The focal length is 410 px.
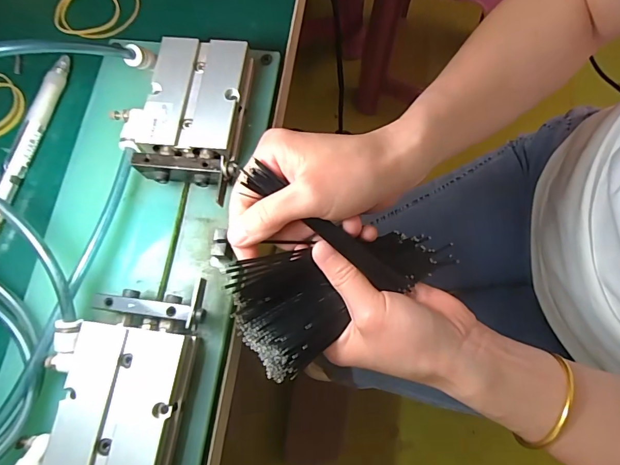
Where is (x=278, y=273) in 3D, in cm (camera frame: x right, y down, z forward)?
(-1.7, 2.4, 24.2)

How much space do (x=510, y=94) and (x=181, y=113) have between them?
215 mm

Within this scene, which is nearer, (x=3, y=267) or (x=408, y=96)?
(x=3, y=267)

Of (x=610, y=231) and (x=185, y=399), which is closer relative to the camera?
(x=185, y=399)

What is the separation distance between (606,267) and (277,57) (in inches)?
11.46

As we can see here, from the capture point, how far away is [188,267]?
24.2 centimetres

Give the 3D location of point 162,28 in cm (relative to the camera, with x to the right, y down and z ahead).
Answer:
(-10.2, -14.4, 30.0)

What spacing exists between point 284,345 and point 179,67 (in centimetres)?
18.0

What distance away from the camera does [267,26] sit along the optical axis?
0.297m

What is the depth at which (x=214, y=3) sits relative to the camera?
305 mm

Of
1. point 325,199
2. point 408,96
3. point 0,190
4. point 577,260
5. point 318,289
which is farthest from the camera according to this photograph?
point 408,96

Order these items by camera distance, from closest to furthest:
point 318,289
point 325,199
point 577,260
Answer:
point 325,199, point 318,289, point 577,260

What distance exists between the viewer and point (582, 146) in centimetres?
36.0

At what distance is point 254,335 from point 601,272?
27.2 centimetres

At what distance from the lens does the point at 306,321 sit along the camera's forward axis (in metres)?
0.230

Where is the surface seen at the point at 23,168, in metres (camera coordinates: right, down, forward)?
(-0.182, -0.041, 0.279)

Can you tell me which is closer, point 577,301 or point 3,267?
point 3,267

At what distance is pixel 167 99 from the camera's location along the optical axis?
0.254m

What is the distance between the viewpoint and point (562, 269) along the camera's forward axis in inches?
13.37

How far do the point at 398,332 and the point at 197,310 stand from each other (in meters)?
0.106

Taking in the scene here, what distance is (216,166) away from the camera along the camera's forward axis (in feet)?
0.772

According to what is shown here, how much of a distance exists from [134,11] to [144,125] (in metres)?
0.119

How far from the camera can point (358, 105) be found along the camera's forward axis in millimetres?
1097
